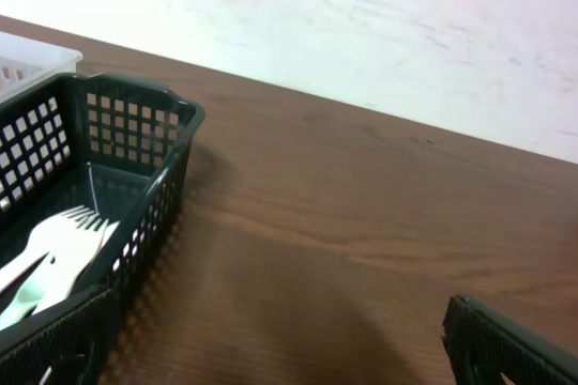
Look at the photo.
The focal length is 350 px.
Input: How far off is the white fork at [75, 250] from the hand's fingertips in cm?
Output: 20.9
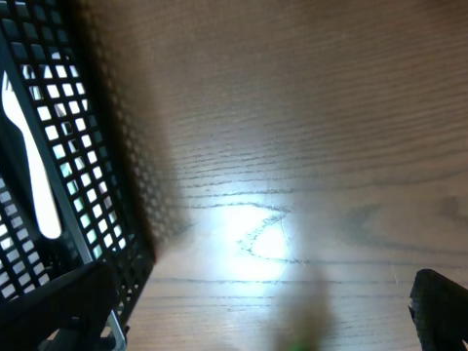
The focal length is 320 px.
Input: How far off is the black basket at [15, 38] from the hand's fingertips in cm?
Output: 19.6
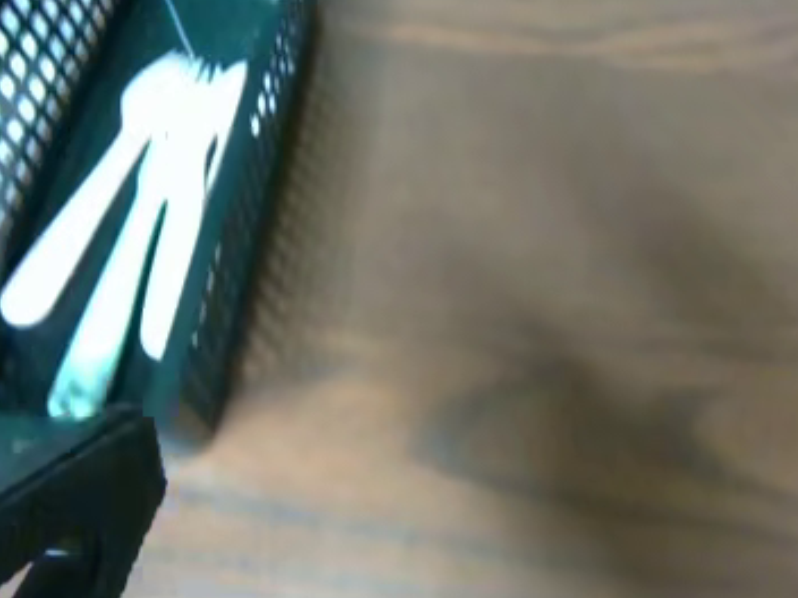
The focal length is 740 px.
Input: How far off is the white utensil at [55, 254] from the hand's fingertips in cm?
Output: 29.8
